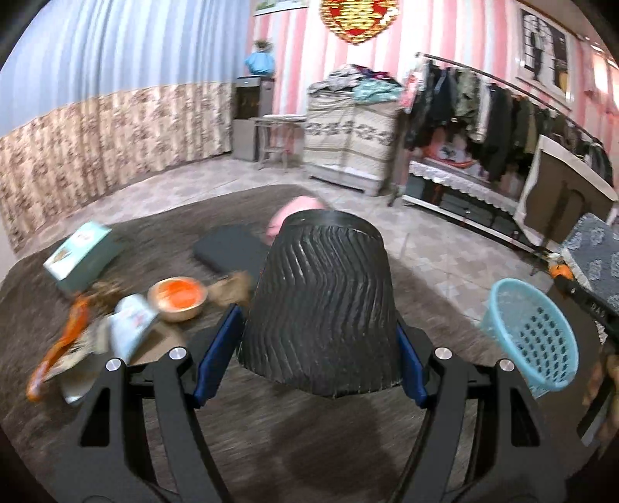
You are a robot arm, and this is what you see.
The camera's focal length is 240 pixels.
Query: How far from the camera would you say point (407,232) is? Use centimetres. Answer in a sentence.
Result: The distance between the lens and point (407,232) is 154.3 cm.
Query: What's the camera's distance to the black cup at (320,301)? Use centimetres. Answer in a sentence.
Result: Relative to the camera, the black cup at (320,301) sits at a depth of 9.0 cm.
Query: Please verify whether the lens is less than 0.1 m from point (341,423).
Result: no
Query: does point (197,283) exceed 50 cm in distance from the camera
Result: no
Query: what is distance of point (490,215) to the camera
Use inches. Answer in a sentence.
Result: In this image, the depth of point (490,215) is roughly 62.9 in.
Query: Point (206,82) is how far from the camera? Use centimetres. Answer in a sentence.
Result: Point (206,82) has a depth from the camera of 201.3 cm.
